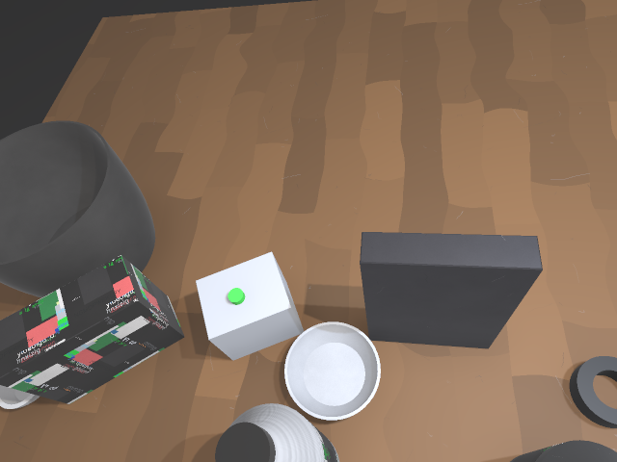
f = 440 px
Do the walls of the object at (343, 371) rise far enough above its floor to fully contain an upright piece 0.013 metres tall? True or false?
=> True
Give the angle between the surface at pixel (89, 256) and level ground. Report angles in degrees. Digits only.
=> 88
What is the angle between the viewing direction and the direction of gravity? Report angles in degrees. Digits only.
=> 32
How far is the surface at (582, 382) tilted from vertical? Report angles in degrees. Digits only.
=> 88
